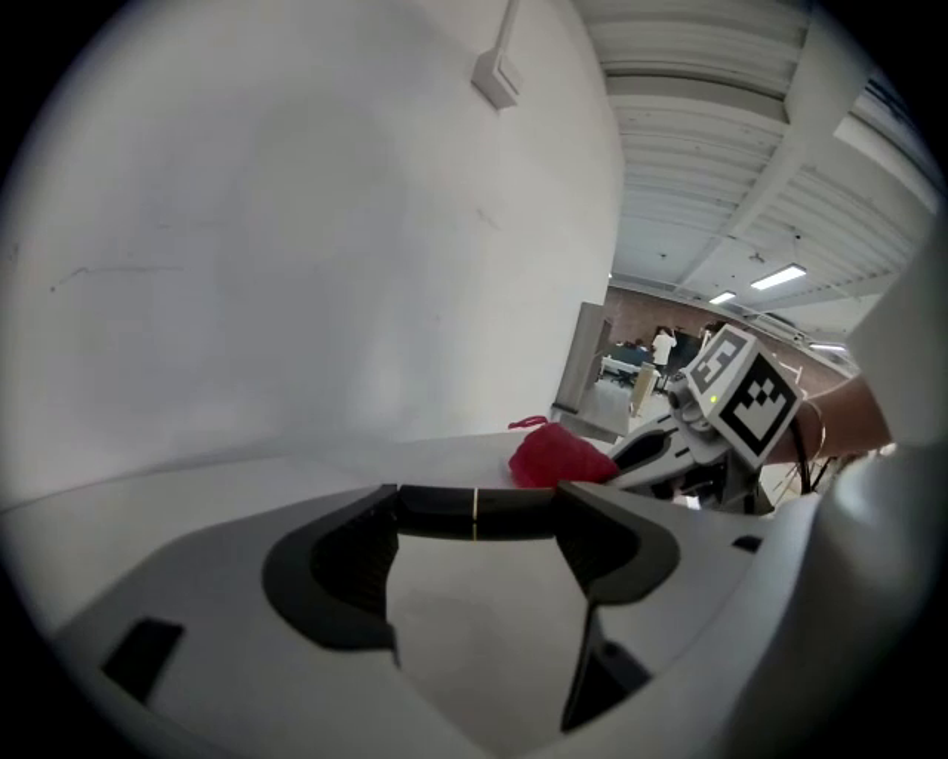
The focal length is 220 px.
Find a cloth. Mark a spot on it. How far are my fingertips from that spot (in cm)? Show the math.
Where the fingertips would meet: at (489, 483), depth ≈ 11.0 cm
Cloth: at (557, 454), depth ≈ 21.8 cm
Ahead = object depth − fingertip depth = 21.8 − 11.0 = 10.8 cm
Right of the fingertips ≈ 7.9 cm
Down from the fingertips ≈ 2.3 cm
Straight-line distance = √(ahead² + right² + down²) = √(10.8² + 7.9² + 2.3²) = 13.6 cm
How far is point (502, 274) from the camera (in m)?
0.443
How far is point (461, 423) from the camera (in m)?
0.510
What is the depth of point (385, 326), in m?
0.277
